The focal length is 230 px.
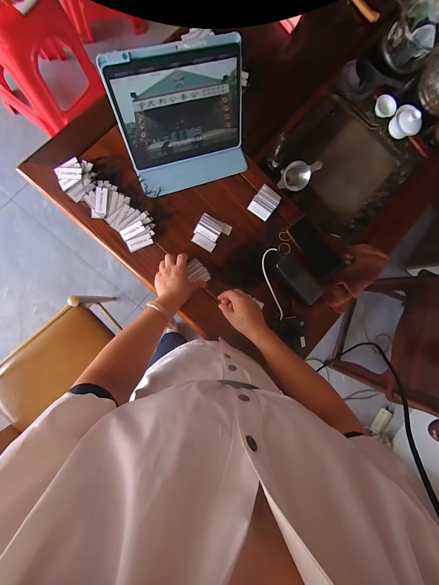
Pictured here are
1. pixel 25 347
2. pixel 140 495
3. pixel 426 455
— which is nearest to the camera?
pixel 140 495

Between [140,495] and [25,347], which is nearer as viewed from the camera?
[140,495]

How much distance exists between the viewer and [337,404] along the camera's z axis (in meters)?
0.36

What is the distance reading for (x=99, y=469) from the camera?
0.578ft

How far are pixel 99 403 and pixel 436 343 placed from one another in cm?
140.4

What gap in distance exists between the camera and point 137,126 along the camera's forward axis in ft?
1.57

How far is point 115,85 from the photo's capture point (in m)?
0.42

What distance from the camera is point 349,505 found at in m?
0.17

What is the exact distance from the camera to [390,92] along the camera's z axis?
27.51 inches

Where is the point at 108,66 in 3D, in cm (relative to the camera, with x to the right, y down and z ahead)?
(-19.7, -40.0, 40.3)

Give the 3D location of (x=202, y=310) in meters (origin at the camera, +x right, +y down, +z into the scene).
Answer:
(-0.043, 0.044, 0.568)

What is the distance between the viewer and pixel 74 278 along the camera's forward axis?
48.89 inches

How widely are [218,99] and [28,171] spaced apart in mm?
469

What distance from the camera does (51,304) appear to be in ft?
4.09

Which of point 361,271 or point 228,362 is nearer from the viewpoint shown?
point 228,362

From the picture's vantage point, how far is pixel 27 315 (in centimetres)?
120.5

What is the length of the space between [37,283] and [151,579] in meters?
1.44

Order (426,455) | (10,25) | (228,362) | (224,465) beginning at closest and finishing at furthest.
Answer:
(224,465) → (228,362) → (10,25) → (426,455)

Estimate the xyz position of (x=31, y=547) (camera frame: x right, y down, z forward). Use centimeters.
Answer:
(-10.9, 14.9, 13.3)

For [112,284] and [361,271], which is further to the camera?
[112,284]

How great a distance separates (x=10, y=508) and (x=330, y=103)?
1.02 m

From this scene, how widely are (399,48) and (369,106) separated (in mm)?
144

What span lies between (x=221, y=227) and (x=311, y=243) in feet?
0.81
